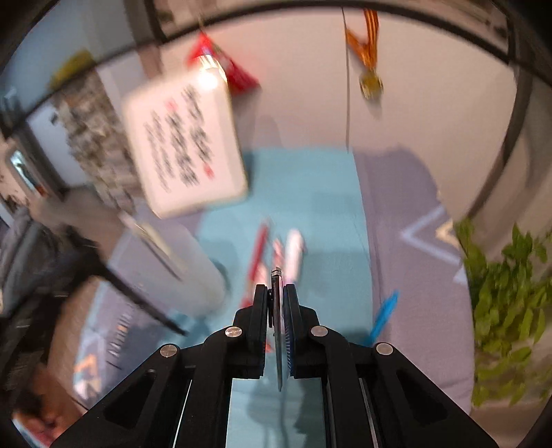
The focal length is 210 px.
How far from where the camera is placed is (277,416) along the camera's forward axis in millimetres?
159

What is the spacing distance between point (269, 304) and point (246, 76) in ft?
1.811

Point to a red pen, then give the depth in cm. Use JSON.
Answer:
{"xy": [259, 252], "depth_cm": 28.3}

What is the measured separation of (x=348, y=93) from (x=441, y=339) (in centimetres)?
55.6

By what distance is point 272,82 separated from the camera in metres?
0.457

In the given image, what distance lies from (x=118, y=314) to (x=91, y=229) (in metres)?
1.603

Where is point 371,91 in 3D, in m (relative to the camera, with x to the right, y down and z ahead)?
(0.238, -0.353, 0.395)

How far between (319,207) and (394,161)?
0.695 ft

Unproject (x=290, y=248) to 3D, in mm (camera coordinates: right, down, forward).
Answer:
(20, 15, 254)

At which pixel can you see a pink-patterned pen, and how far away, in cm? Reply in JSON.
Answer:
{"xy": [278, 248], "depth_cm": 28.0}

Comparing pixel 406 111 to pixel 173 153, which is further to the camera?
pixel 406 111

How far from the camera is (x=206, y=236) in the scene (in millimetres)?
317

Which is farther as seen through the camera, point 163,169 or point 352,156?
point 352,156

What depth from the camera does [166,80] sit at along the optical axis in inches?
9.81

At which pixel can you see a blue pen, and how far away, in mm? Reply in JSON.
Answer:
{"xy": [385, 314], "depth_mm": 207}

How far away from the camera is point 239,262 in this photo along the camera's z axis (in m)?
0.282

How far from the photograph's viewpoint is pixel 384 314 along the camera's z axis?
20.7cm

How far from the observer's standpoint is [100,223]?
4.136 feet

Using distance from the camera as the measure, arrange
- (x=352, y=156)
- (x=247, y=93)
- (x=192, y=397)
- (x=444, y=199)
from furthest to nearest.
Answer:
(x=444, y=199)
(x=247, y=93)
(x=352, y=156)
(x=192, y=397)

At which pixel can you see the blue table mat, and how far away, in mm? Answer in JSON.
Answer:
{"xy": [311, 193], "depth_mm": 336}

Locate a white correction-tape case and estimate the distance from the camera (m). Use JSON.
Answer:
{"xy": [295, 252], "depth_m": 0.251}

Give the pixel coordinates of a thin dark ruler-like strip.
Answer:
(277,327)

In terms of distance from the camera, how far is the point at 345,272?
0.249 m
